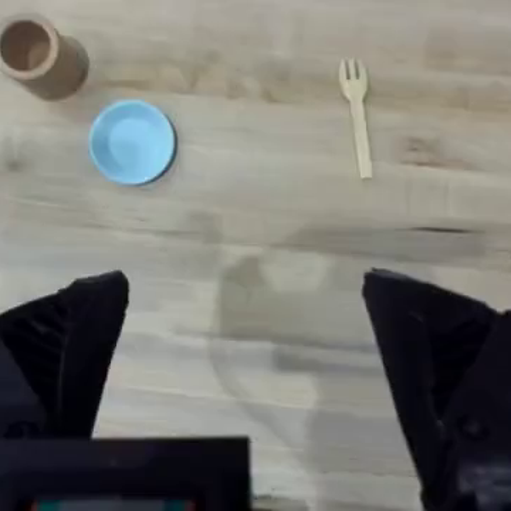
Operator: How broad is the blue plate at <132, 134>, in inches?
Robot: 3.1
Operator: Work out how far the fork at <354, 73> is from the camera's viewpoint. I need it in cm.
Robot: 48.9
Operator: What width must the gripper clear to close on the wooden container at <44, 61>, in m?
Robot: 0.053
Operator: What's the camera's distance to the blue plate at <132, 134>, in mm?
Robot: 488
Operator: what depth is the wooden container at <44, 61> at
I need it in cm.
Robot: 43.7
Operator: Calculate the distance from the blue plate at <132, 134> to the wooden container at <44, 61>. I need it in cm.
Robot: 9.5
